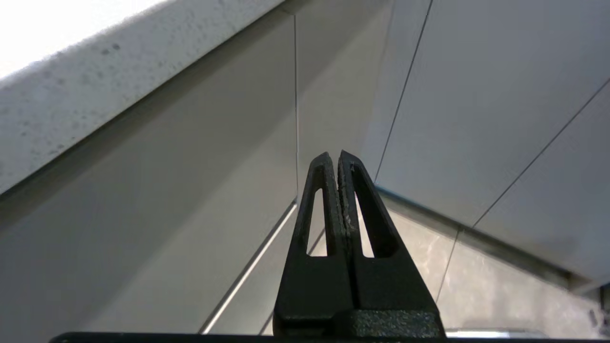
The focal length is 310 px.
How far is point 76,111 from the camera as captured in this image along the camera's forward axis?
0.140m

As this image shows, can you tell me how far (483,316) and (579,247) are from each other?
0.298 meters

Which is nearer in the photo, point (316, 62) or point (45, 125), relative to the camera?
point (45, 125)

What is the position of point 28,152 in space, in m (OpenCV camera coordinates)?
(-0.115, -0.009, 0.130)

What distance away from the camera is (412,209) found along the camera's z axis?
102.1 centimetres

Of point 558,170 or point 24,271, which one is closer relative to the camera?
point 24,271

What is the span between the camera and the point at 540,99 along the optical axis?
1.876ft

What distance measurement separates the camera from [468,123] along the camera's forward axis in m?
0.678

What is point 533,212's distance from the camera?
0.768m

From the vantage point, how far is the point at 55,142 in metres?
0.138

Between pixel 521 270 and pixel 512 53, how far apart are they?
69.6 cm

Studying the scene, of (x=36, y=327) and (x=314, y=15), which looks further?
(x=314, y=15)

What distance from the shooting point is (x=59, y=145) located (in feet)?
0.459

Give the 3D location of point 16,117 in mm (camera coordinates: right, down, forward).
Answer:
(-111, -22, 121)

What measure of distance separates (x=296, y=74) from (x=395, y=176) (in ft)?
2.116

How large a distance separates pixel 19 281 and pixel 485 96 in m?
0.721

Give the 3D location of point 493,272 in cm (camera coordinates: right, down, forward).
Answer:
(57.5, 29.4, 92.5)

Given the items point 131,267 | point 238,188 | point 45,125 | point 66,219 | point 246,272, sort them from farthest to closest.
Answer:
point 246,272 > point 238,188 > point 131,267 > point 66,219 > point 45,125

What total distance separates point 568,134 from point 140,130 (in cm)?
73.6

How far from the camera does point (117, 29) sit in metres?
0.139

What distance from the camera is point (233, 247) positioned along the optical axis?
402mm

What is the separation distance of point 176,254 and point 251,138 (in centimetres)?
13.6

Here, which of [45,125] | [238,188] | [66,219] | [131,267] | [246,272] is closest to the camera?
[45,125]
